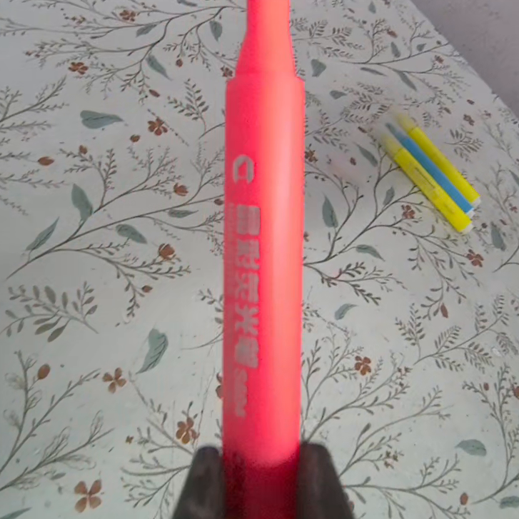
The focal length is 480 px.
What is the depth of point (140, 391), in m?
0.281
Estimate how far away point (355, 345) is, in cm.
35.3
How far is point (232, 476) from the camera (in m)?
0.087
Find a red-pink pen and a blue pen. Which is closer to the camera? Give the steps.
Red-pink pen: pixel (264, 233), depth ≈ 8.7 cm
Blue pen: pixel (430, 170), depth ≈ 48.9 cm
Comparison: 8.7 < 48.9
Closer: red-pink pen
